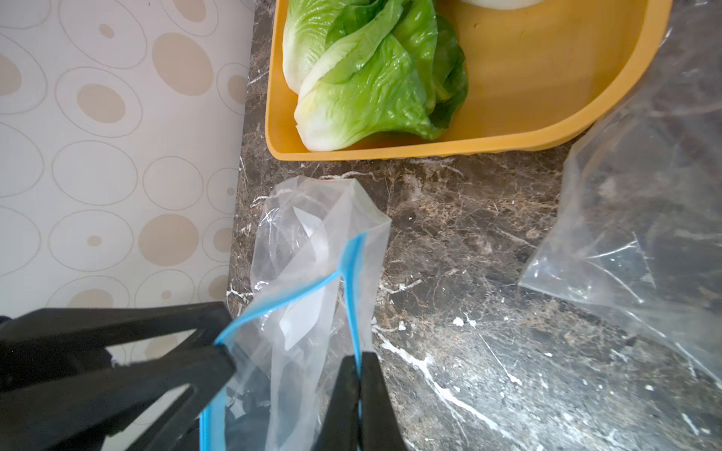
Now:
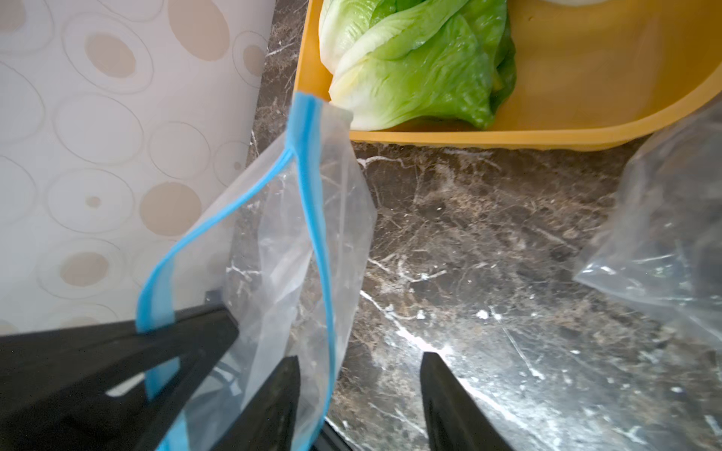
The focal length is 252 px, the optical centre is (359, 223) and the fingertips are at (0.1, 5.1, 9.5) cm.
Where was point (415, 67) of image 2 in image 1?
[360, 88]
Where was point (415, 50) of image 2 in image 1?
[357, 72]
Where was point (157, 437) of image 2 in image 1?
out of view
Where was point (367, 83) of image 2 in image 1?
[322, 106]
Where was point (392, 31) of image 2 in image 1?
[340, 55]
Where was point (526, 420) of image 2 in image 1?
[508, 428]
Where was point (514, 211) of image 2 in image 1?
[479, 215]
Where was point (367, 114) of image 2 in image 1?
[326, 135]
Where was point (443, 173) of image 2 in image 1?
[410, 182]
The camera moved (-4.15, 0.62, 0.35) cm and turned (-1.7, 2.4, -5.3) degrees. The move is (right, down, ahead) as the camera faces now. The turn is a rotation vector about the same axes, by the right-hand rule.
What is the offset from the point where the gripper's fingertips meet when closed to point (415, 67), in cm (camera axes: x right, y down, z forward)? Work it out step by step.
Same point in image 1: (360, 88)
Lens distortion: small
With the camera's turn undone = (360, 88) rotated by (1.7, -2.4, 5.3) degrees = (362, 78)
Shift in x = 362 − 415 = -53 px
Pixels from centre = 362 − 359 = 3 px
Depth = (focal length × move right − pixels from centre × move ahead) ÷ shift = (252 × (-4.15) − 3 × 0.35) ÷ (-53) = (-1045.8 − 1.05) ÷ (-53) = -1046.85 ÷ (-53) = 19.8 cm
Right of the camera ≈ 4.4 cm
Down from the camera ≈ -11.5 cm
Offset = (right, down, depth) − fingertips = (4.4, -11.5, 19.8) − (0.1, 5.1, 9.5) = (4.3, -16.6, 10.3) cm
If I closed now, would that point be between the fingertips? no
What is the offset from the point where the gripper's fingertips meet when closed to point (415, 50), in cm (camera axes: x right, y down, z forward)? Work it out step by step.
Same point in image 1: (357, 72)
Lens distortion: small
With the camera's turn undone = (357, 72) rotated by (1.7, -2.4, 5.3) degrees = (361, 62)
Shift in x = 361 − 415 = -54 px
Pixels from centre = 361 − 359 = 2 px
Depth = (focal length × move right − pixels from centre × move ahead) ÷ shift = (252 × (-4.15) − 2 × 0.35) ÷ (-54) = (-1045.8 − 0.7) ÷ (-54) = -1046.5 ÷ (-54) = 19.4 cm
Right of the camera ≈ 4.3 cm
Down from the camera ≈ -12.4 cm
Offset = (right, down, depth) − fingertips = (4.3, -12.4, 19.4) − (0.1, 5.1, 9.5) = (4.2, -17.5, 9.9) cm
If I closed now, would that point be between the fingertips? no
